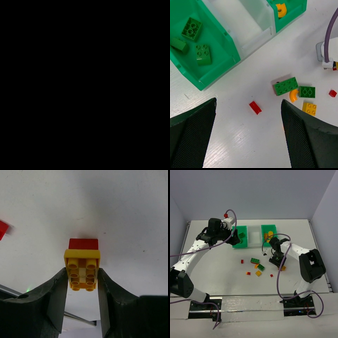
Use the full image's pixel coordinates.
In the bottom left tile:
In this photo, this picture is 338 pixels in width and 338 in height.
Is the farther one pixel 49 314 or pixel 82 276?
pixel 82 276

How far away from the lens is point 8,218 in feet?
0.438

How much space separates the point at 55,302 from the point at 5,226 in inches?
3.76

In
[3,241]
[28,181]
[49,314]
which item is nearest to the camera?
[49,314]

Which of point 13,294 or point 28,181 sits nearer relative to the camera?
point 28,181

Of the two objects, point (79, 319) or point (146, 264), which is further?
point (79, 319)

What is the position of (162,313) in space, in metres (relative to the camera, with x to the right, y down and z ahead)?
(0.018, 0.013, 0.031)

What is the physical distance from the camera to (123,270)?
7.99 inches

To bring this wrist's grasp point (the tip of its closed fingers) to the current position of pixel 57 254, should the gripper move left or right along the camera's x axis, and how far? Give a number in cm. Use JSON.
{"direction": "left", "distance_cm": 3.3}

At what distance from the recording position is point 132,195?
4.36 inches

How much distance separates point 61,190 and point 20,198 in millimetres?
36

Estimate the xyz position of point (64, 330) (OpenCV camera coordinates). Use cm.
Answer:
(-7.7, 30.2, 54.6)

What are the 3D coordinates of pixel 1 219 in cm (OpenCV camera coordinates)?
(-8.0, -3.4, 13.5)

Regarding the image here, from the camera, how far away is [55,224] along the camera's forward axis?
13.8 cm

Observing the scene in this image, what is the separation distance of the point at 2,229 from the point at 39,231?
3.4cm

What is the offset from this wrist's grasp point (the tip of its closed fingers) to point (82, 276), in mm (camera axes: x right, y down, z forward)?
(0, 5, -11)

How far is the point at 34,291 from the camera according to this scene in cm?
8.6

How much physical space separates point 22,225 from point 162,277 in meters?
0.212

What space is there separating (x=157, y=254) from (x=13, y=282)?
237 millimetres

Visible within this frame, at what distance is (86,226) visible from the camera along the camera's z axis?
13.8 centimetres

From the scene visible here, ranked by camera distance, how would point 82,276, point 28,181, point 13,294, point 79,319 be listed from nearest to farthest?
point 28,181, point 82,276, point 13,294, point 79,319

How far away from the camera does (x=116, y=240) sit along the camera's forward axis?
0.153 meters

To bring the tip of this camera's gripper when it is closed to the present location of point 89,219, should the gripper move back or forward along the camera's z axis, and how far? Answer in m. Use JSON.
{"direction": "back", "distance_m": 0.018}

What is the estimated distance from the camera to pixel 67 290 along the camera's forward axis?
0.871ft

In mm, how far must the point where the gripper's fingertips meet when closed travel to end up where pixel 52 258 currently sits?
55

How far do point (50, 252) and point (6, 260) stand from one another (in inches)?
2.68

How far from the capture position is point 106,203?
117 mm
